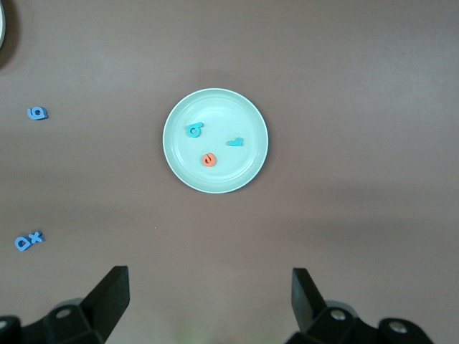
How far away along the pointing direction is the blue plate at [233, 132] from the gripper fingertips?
Approximately 387 mm.
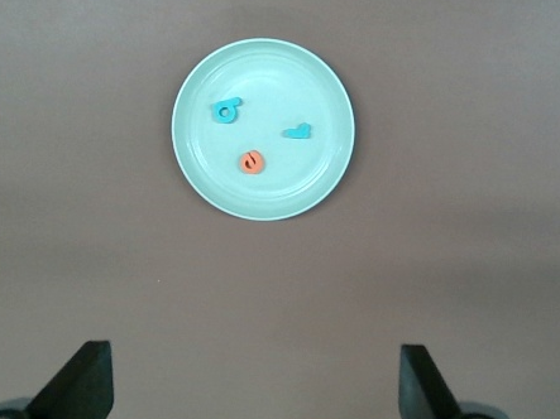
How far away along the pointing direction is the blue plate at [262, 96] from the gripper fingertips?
Approximately 396 mm.
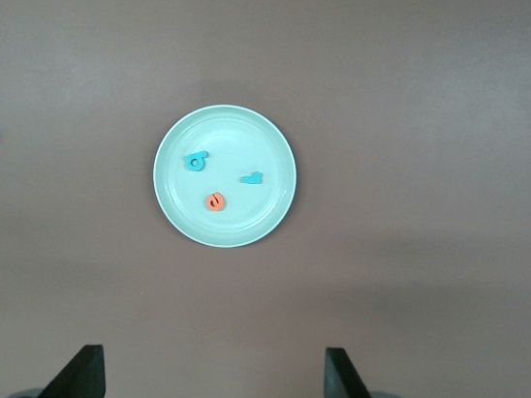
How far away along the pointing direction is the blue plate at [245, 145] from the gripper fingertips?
Approximately 383 mm.
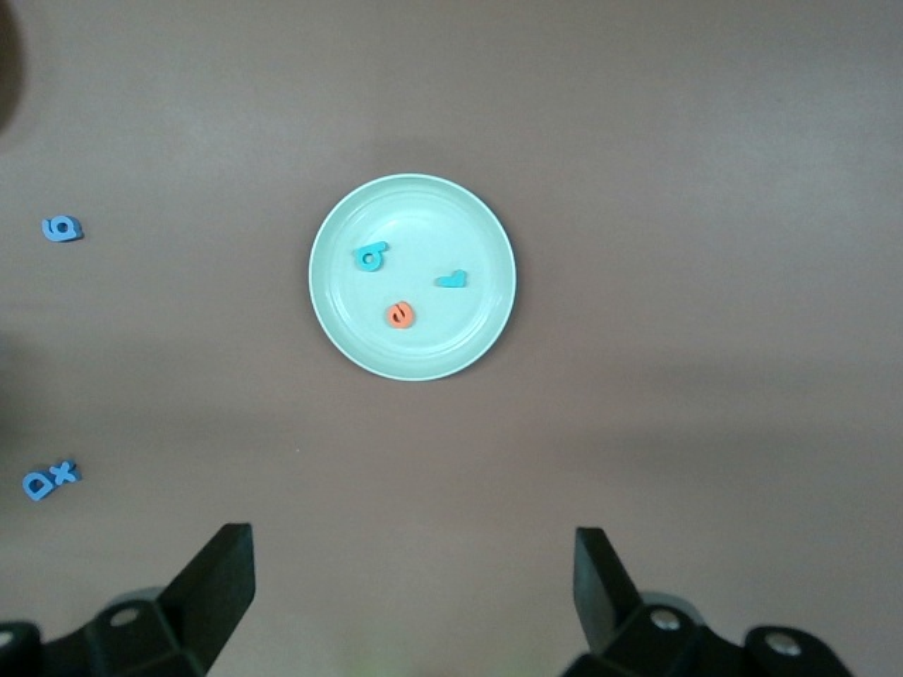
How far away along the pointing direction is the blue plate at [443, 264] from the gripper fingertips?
Approximately 388 mm.
